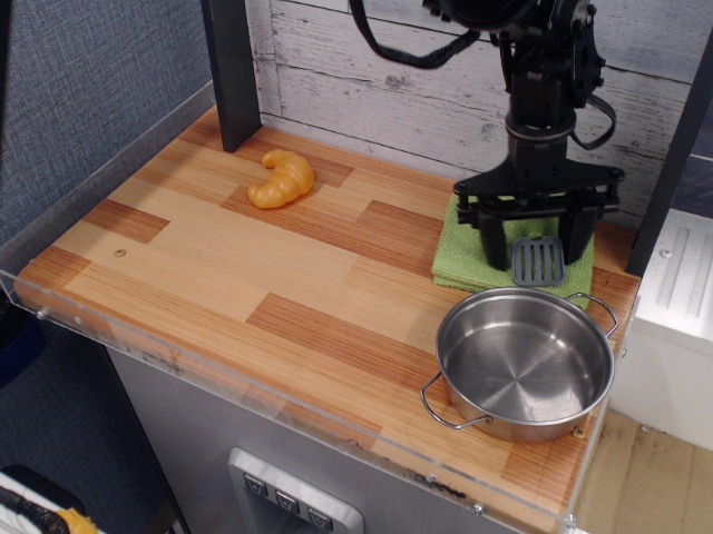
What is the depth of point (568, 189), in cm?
41.8
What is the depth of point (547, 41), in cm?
32.7
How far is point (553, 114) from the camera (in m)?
0.376
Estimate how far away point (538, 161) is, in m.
0.404
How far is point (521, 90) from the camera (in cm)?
37.8
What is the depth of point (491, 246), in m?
0.450
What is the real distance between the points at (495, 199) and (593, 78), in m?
0.094
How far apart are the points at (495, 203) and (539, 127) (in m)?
0.064
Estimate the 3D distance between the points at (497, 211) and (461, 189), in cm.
2.8
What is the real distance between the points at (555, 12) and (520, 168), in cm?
10.9
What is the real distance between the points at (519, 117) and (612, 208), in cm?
9.5
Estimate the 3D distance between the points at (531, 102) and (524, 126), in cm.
1.7
